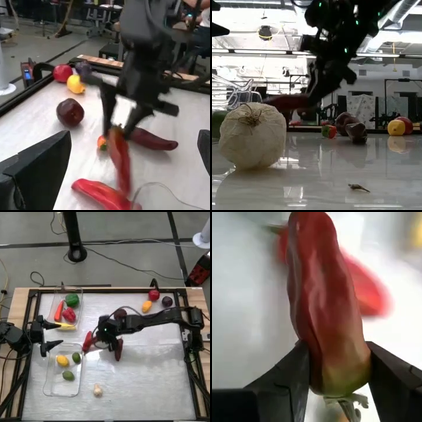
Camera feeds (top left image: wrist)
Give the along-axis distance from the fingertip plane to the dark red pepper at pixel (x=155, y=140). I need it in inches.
The forward offset of the dark red pepper at pixel (x=155, y=140) from the gripper's fingertips along the approach axis is 10.8 inches.

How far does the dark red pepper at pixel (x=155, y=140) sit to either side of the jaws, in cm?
The lateral offset of the dark red pepper at pixel (x=155, y=140) from the gripper fingertips is 7.4 centimetres to the right.

